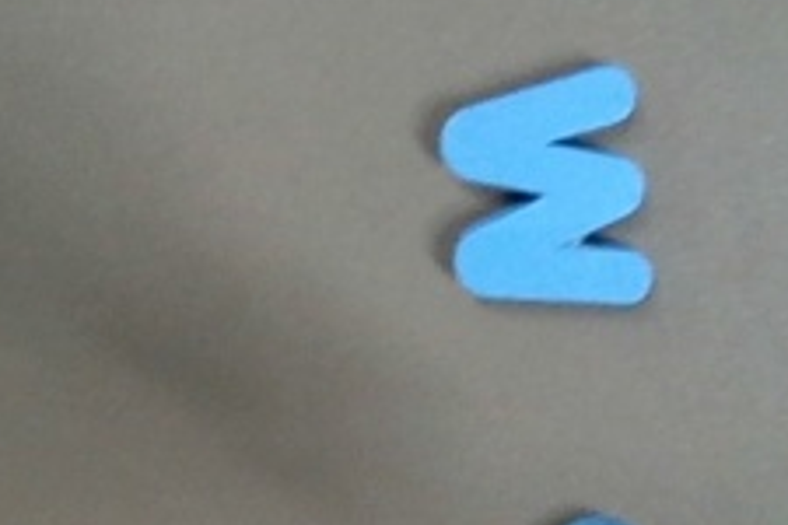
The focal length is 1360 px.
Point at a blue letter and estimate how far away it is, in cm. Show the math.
Location: (537, 253)
Edges: (535, 86), (552, 302)
Size in pixels = sqrt((552 - 535)^2 + (302 - 86)^2) = 217 px
True size: about 3.5 cm
Depth = focal length * true size / size in pixels = 1360 * 3.5 / 217 = 21.9 cm
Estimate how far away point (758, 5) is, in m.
0.219
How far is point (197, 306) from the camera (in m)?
0.227
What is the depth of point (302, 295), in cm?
22.7
